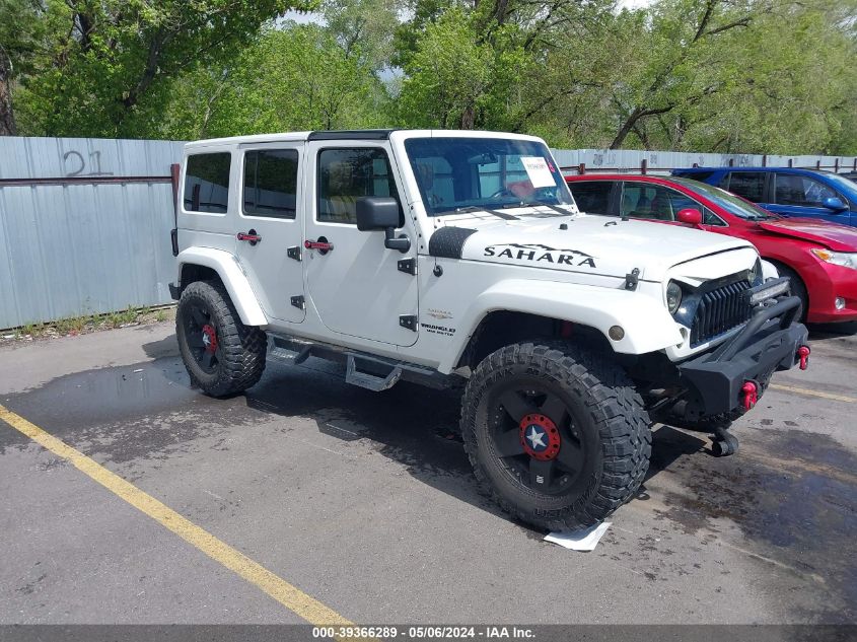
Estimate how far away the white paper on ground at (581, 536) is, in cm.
375.0
